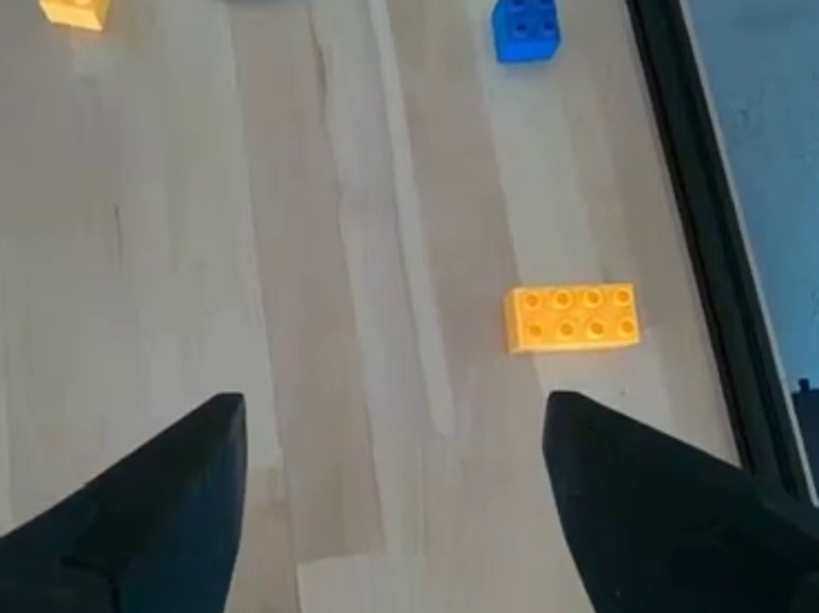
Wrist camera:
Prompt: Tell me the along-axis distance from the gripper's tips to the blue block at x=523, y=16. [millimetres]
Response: 351

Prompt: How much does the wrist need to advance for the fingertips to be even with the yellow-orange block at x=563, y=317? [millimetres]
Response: 256

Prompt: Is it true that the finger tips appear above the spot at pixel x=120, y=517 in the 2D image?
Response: yes

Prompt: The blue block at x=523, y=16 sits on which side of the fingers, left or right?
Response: right

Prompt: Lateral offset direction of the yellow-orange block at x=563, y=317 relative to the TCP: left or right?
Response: right

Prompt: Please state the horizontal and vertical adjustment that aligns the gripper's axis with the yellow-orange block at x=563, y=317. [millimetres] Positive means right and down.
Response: 120, 79

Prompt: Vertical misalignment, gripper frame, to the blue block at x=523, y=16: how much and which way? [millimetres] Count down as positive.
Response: -72

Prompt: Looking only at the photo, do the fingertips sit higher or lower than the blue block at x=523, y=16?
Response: lower

